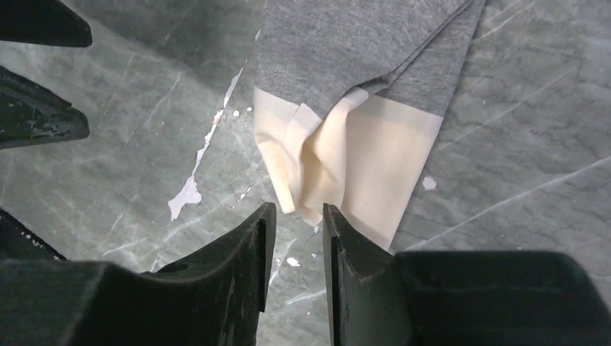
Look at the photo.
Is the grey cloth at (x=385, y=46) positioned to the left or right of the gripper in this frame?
Right.
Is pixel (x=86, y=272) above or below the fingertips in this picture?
Below.
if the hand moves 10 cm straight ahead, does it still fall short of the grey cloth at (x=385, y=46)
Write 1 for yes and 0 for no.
0
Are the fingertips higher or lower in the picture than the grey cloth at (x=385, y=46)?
Lower.
